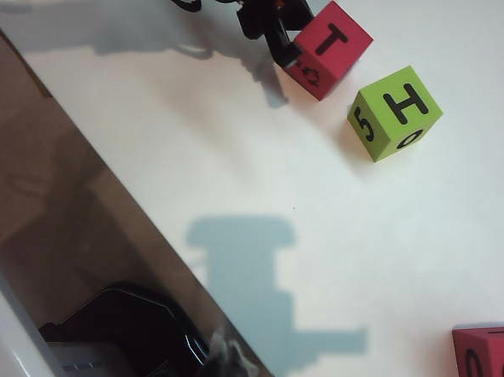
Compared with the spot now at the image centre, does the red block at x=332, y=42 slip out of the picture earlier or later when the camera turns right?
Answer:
later
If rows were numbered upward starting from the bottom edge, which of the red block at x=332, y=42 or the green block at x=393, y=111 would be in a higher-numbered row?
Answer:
the red block
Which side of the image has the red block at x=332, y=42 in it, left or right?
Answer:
right
